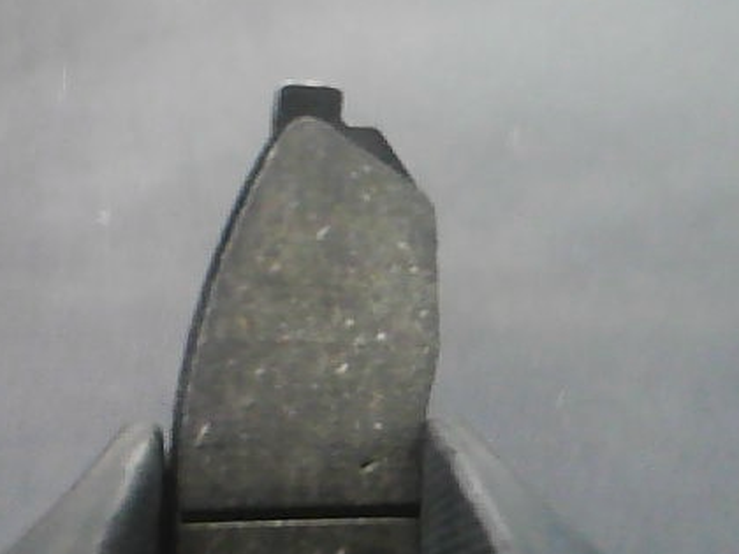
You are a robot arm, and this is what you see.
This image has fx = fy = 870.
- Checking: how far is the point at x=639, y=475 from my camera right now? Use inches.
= 15.4
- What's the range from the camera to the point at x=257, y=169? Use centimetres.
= 13.2
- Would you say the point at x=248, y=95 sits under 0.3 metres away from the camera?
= No.
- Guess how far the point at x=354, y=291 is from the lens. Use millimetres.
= 128
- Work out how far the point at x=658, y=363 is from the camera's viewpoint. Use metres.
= 0.440
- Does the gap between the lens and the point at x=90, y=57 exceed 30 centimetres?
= Yes.
